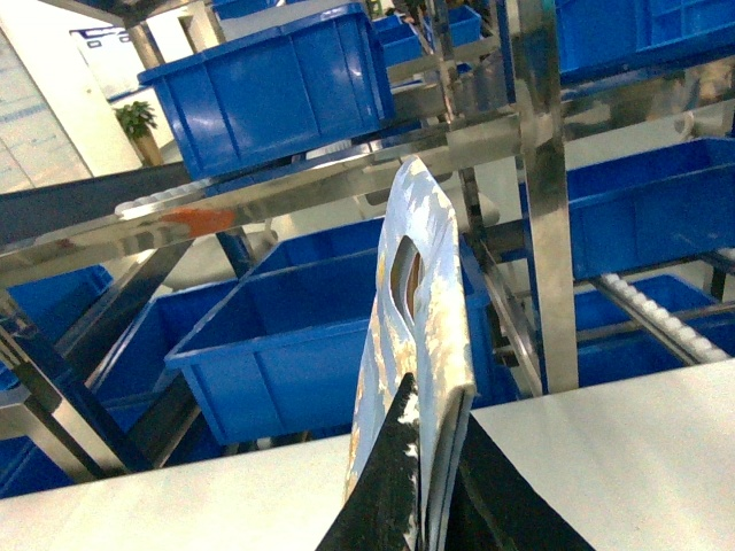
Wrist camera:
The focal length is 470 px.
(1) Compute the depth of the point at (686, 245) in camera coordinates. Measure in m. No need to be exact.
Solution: 0.93m, roughly.
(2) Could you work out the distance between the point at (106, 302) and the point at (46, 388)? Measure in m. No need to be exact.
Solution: It's about 0.23m.
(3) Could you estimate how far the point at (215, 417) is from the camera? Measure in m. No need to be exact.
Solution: About 0.70m.
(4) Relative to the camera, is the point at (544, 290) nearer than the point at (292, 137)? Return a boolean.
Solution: true
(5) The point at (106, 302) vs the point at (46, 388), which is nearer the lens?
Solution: The point at (46, 388).
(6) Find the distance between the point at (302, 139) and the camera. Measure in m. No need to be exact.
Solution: Roughly 0.71m from the viewpoint.
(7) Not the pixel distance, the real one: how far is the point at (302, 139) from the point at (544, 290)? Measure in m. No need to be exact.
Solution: About 0.43m, straight-line.
